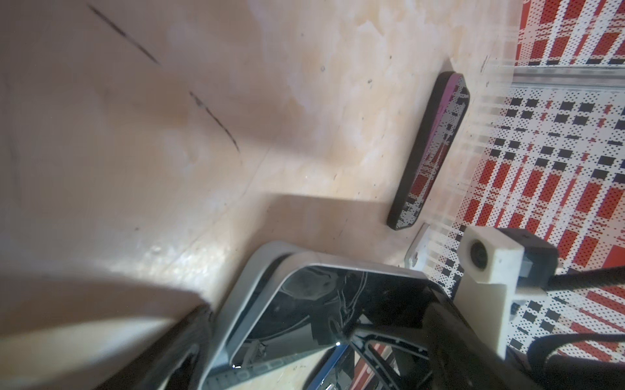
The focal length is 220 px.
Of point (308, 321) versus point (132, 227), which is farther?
point (308, 321)

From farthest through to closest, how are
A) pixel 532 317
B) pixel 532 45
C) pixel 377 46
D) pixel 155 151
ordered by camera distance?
pixel 532 317, pixel 532 45, pixel 377 46, pixel 155 151

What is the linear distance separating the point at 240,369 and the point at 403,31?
203 mm

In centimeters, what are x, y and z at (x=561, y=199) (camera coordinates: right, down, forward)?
(61.1, 1.5, 55.1)

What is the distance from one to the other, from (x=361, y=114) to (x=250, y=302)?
4.43 inches

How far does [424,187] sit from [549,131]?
60.6 centimetres

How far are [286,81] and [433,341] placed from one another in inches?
4.47

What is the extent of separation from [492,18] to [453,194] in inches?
11.77

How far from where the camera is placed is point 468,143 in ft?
1.34

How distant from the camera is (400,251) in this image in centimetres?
30.6

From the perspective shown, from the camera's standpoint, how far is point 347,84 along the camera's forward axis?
4.57 inches

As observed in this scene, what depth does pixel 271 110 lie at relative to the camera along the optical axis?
0.289 ft

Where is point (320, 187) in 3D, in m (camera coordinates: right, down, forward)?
(0.002, -0.003, 0.127)

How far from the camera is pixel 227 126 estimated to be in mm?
78

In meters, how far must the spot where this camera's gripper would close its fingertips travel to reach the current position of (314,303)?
0.04

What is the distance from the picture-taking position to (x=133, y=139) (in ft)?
0.20

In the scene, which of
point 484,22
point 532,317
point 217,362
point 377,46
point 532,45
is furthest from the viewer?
point 532,317

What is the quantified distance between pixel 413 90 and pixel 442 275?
2.289 feet

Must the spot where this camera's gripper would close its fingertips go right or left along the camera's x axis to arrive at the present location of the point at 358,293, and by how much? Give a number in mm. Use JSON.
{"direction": "right", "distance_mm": 30}

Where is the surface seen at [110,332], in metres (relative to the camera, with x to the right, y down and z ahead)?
(-0.067, 0.042, 0.071)

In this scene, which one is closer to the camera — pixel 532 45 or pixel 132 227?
pixel 132 227

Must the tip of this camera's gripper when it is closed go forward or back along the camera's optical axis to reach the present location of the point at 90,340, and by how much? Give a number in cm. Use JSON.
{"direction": "back", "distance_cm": 2.6}

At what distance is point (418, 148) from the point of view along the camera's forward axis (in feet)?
0.68

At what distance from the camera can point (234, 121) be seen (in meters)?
0.08

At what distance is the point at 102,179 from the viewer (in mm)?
58

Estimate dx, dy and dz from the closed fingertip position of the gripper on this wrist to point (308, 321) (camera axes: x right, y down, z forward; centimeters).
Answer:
(-0.5, 2.1, 3.8)
